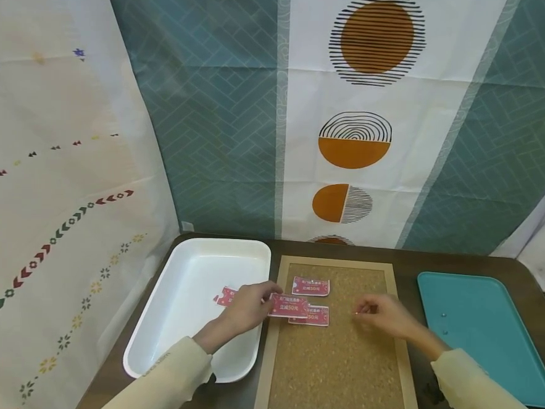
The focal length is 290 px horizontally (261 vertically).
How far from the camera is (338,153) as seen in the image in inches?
24.64

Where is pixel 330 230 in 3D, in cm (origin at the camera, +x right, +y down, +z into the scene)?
(16.0, 7.9, 79.9)

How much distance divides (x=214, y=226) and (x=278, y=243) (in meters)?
0.199

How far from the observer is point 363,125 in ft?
1.909

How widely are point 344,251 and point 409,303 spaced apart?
0.247 metres

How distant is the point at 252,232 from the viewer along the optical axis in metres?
0.864

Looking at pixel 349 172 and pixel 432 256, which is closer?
pixel 349 172

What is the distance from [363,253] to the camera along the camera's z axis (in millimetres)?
825

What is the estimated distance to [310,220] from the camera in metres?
0.780

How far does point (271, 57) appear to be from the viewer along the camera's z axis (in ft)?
1.677

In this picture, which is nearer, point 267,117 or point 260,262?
point 267,117

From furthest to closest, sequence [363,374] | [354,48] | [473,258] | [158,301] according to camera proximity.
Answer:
[473,258]
[158,301]
[363,374]
[354,48]

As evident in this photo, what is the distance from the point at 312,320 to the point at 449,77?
0.606m

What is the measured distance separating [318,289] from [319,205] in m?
0.230

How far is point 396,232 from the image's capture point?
0.760 metres

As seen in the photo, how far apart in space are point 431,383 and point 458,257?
440 mm

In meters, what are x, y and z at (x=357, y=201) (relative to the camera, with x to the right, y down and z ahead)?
(0.213, -0.008, 0.711)

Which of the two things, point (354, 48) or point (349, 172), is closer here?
point (354, 48)

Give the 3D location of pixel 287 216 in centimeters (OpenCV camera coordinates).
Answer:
(4.0, 3.7, 78.4)

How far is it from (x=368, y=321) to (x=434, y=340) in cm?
12.6

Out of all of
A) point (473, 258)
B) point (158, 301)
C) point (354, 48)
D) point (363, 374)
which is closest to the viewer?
point (354, 48)

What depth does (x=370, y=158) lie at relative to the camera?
0.622 meters

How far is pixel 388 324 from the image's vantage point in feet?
1.735
